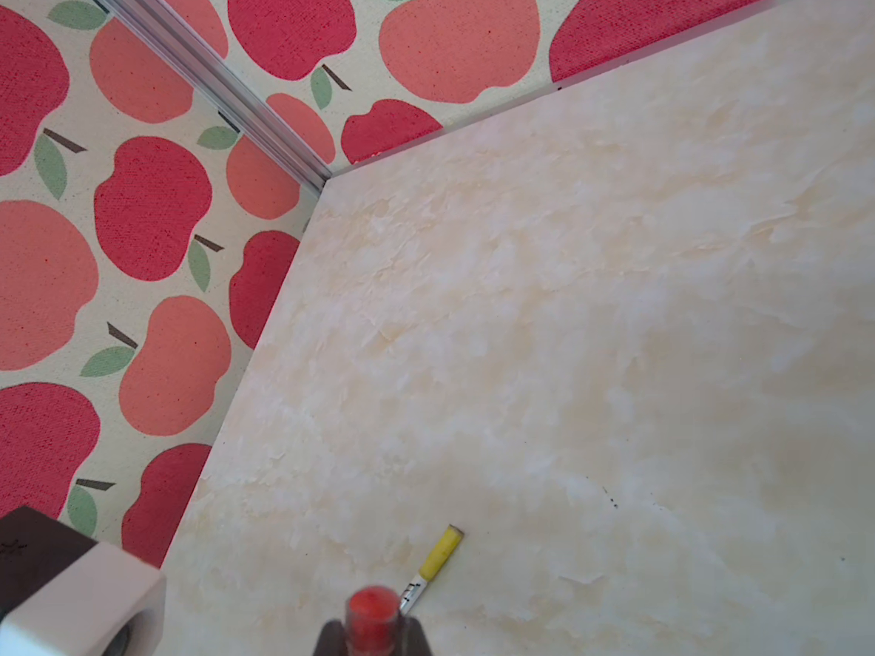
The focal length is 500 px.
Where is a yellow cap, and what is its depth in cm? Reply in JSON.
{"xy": [447, 545], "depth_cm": 35.1}
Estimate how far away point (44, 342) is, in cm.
58.8
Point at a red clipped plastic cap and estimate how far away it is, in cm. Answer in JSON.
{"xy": [373, 607], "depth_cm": 9.2}
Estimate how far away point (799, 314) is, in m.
0.272
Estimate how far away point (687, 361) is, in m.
0.302
